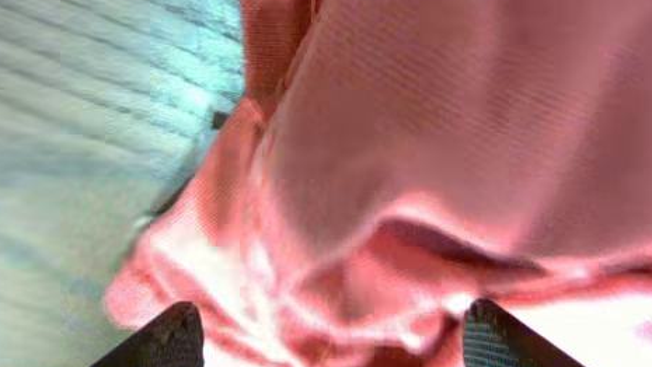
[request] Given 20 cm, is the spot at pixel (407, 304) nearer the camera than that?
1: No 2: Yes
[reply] 2
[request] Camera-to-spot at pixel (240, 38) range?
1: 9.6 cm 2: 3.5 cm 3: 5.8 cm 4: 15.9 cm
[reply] 1
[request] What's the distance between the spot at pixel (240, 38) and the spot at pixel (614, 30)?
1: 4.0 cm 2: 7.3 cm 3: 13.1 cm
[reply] 2
